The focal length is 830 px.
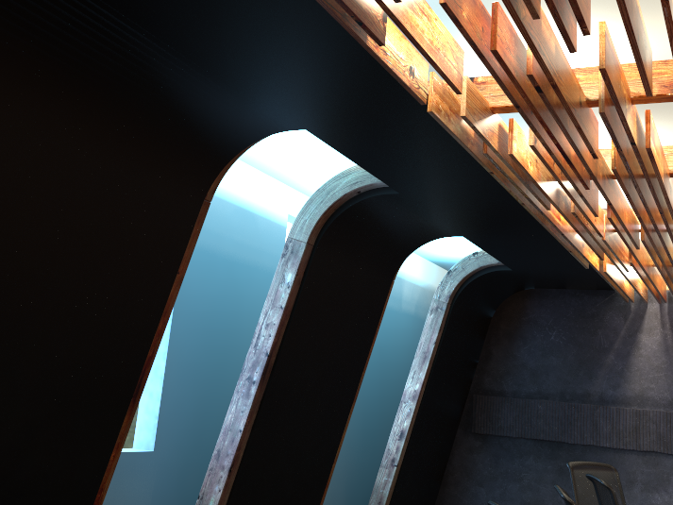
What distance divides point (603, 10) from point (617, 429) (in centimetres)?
668

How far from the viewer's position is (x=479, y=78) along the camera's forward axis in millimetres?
4301

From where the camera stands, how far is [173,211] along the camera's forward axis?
4715 millimetres

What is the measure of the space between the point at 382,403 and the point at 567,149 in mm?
6618

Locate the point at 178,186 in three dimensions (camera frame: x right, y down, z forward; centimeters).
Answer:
(-90, -38, 469)

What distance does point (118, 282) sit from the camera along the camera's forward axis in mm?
4494

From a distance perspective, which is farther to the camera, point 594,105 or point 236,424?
point 236,424

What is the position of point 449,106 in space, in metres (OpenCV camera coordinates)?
(0.57, -0.73, 4.11)

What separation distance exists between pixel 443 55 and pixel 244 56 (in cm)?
93

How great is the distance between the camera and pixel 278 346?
6.20 m

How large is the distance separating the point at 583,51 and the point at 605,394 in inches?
242

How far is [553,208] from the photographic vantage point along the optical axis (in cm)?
605

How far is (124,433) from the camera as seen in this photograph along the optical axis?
16.2 ft

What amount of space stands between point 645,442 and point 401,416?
2.79 m

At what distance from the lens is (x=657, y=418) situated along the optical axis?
948cm

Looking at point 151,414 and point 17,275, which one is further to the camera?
point 151,414

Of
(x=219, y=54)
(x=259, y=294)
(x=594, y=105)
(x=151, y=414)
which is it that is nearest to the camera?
(x=219, y=54)

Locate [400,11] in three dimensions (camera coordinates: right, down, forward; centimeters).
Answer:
(24, -88, 295)

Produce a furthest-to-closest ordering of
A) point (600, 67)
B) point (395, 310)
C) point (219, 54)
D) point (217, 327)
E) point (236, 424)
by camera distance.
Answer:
1. point (395, 310)
2. point (217, 327)
3. point (236, 424)
4. point (219, 54)
5. point (600, 67)

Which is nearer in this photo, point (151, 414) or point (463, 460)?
point (151, 414)

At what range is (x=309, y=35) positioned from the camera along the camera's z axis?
343 centimetres

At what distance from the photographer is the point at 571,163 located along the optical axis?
14.7 ft

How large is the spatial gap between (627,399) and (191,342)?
212 inches
